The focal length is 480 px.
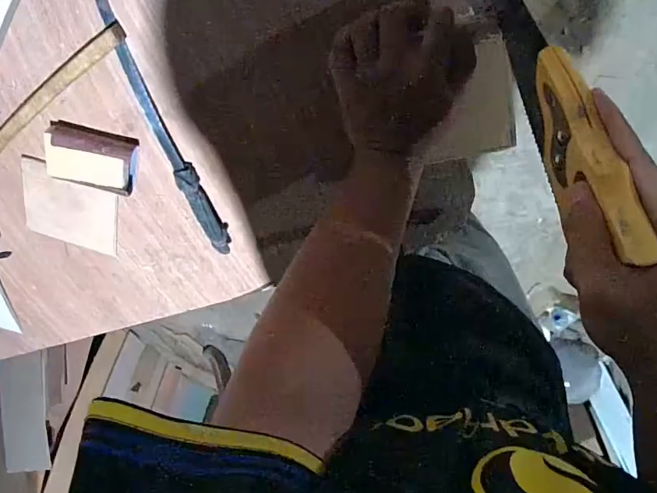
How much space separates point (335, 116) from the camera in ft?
1.33

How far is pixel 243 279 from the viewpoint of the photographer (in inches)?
23.08

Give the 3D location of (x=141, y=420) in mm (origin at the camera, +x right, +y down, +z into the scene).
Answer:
(-98, 84, 216)

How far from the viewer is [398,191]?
386 mm

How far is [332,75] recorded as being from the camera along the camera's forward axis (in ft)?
1.26

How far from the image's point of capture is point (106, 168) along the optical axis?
457mm

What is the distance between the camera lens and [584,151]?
0.22 m

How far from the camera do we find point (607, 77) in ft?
3.63

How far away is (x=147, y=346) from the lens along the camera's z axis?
1.83 m

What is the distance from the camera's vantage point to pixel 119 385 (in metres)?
1.86

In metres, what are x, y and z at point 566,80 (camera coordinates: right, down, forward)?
(0.128, -0.093, 0.230)
